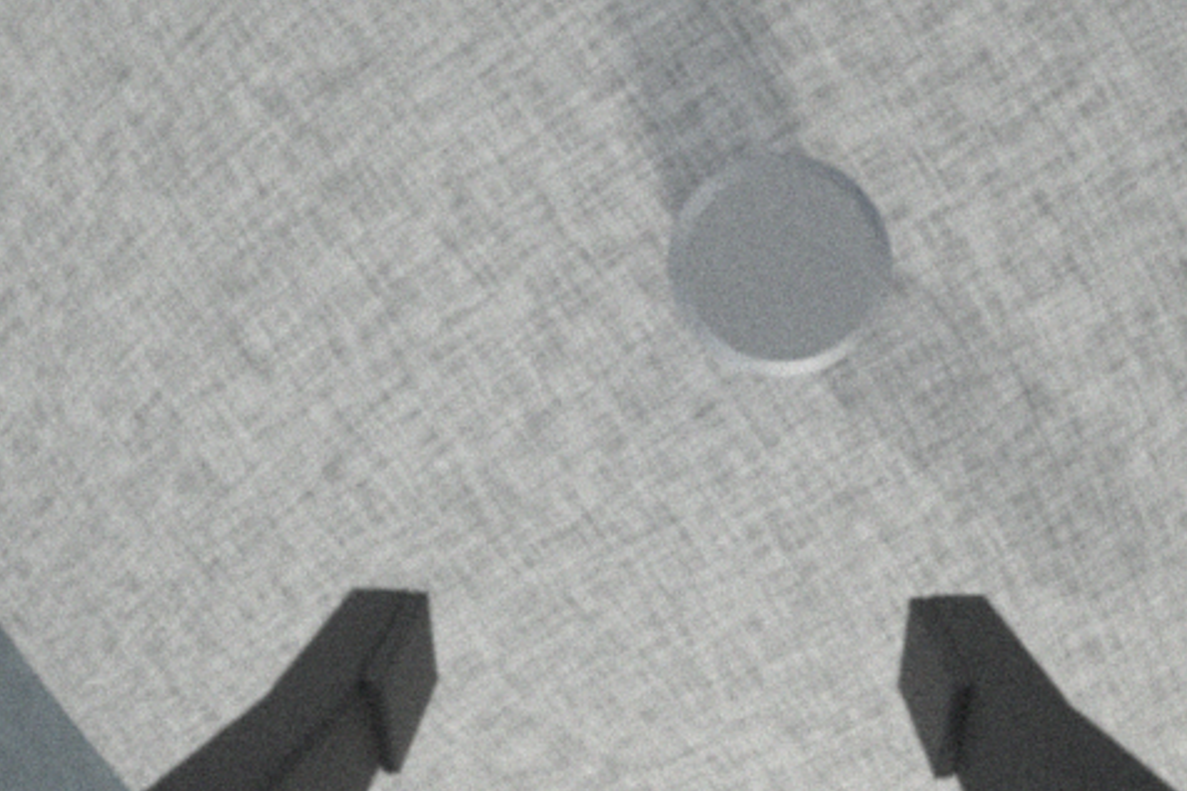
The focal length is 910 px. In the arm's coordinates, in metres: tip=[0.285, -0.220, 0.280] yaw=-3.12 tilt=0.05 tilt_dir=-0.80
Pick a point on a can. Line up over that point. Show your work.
Can: pixel (779, 263)
Where the gripper would land: (692, 361)
Offset right in the image ≈ 0.021 m
Offset up in the image ≈ 0.047 m
Image right, in the arm's axes = (cos(yaw), sin(yaw)) = (cos(-3.12), sin(-3.12)) = (-1.000, -0.022)
Image up, in the arm's axes = (-sin(yaw), cos(yaw)) = (0.022, -1.000)
Move = offset right × image right + offset up × image up = 0.021 × (-1.000, -0.022) + 0.047 × (0.022, -1.000) = (-0.020, -0.047) m
Target = tip + move = (0.285, -0.220) + (-0.020, -0.047) = (0.265, -0.267) m
Length of the move = √((-0.020)² + (-0.047)²) = 0.051 m
Lined up to begin with (within 0.02 m)? 0.051 ≥ 0.02, so no
